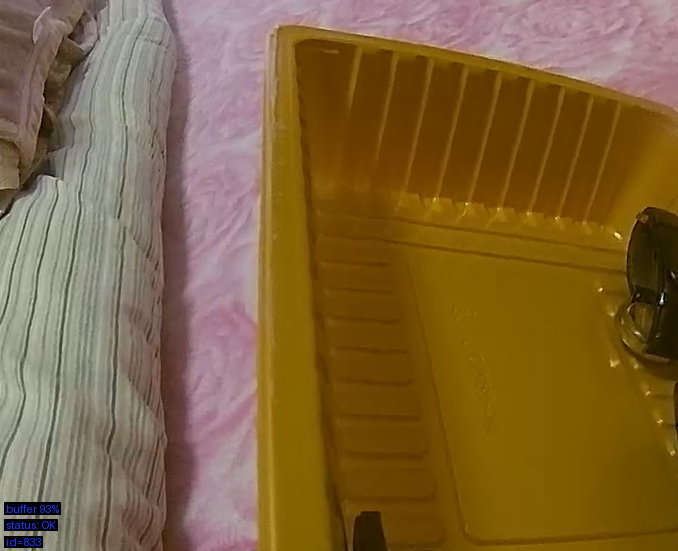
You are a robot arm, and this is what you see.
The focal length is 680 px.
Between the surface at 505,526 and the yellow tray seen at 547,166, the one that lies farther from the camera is the yellow tray seen at 547,166.
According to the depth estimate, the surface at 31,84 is 51.9 centimetres from the camera.
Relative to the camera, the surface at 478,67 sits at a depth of 27.7 centimetres.
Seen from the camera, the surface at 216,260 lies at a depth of 44.9 centimetres.
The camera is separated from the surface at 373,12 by 63.9 centimetres.
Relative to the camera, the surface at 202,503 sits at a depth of 31.5 centimetres.
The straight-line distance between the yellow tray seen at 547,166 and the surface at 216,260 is 23.4 centimetres.
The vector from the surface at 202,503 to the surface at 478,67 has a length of 24.0 centimetres.
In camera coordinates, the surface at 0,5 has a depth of 58.4 centimetres.
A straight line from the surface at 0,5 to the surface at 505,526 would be 65.7 centimetres long.
